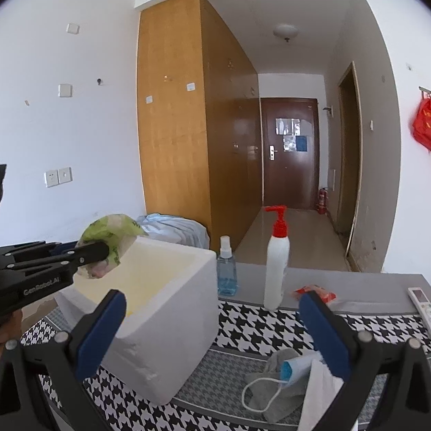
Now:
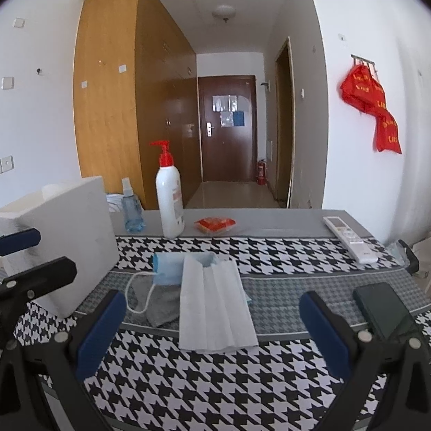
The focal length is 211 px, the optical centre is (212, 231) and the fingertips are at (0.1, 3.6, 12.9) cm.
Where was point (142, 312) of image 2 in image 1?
[260, 411]
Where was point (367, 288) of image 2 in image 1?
out of view
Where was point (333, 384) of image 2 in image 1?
out of view
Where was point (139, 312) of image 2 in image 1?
[256, 410]
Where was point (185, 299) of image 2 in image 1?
[307, 401]
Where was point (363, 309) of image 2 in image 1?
out of view
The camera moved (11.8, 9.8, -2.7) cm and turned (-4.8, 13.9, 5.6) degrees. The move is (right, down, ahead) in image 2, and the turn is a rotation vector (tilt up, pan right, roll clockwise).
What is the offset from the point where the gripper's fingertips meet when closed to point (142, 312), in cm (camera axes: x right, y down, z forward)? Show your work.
In image 1: (260, 411)
Lens distortion: too large to triangulate
Estimated depth ~ 23.4 cm
Right of the camera ~ -8.5 cm
Down from the camera ~ 9.9 cm
Offset = (right, down, depth) - fingertips = (-8.5, 9.9, 23.4) - (0.1, 3.6, 12.9) = (-8.6, 6.3, 10.5) cm
Would closing now pinch that exact spot? no
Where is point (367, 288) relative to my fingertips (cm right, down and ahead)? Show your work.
In image 1: out of view, so can't triangulate
Estimated depth ~ 24.0 cm
Right of the camera ~ 23.0 cm
Down from the camera ~ 8.5 cm
Offset = (right, down, depth) - fingertips = (23.0, 8.5, 24.0) - (0.1, 3.6, 12.9) = (22.9, 4.9, 11.1) cm
Would closing now pinch that exact spot? no
